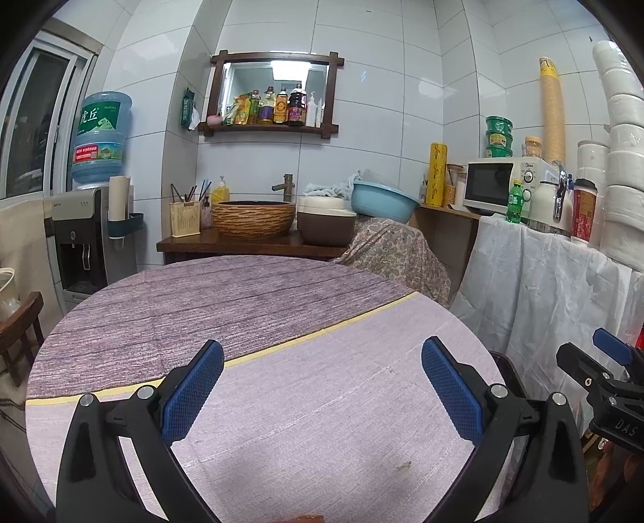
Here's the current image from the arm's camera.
Relative to the camera, the round table at <282, 306> sits at a depth of 447 millimetres.
The distance from the camera to pixel <359, 300> is 501 millimetres.
The distance from the round table at <282, 306> to the sink counter at <242, 243> is 544 millimetres.
Along the camera's viewing axis, the small brown crumb at <403, 466> is 163 millimetres out.
Between pixel <383, 78> and the sink counter at <242, 243>, the nearer to the camera turns out to be the sink counter at <242, 243>.
